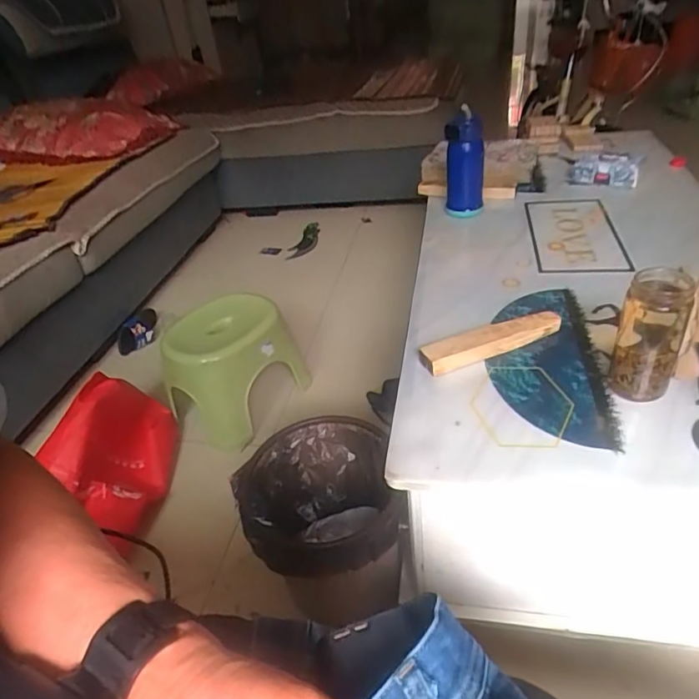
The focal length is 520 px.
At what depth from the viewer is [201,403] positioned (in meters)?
1.213

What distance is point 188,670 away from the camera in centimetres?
28.7

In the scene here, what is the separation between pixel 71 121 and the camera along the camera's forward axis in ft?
6.043

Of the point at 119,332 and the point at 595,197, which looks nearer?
the point at 595,197

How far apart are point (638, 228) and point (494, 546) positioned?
2.295ft

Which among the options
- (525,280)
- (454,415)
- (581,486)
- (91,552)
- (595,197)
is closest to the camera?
(91,552)

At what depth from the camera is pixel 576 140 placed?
1.506m

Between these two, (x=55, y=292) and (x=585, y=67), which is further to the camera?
(x=585, y=67)

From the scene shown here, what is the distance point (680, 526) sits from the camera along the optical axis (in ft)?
1.898

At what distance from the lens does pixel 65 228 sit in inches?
52.94

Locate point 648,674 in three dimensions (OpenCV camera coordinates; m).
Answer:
(0.417, 0.453, 0.732)

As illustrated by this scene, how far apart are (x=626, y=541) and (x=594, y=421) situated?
144mm

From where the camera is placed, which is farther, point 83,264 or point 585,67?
point 585,67

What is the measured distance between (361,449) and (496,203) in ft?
2.291

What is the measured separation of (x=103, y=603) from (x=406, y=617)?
0.183 m

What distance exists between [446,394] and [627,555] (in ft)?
0.952

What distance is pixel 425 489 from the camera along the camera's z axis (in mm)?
609

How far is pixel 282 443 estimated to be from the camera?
0.862 metres

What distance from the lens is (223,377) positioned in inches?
47.39

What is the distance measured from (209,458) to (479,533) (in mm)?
705

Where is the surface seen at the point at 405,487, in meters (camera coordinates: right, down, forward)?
(0.066, 0.161, 0.613)

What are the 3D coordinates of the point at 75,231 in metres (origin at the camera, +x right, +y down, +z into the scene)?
(-0.709, -0.306, 1.359)

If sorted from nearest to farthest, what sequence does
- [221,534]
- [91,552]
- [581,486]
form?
1. [91,552]
2. [581,486]
3. [221,534]
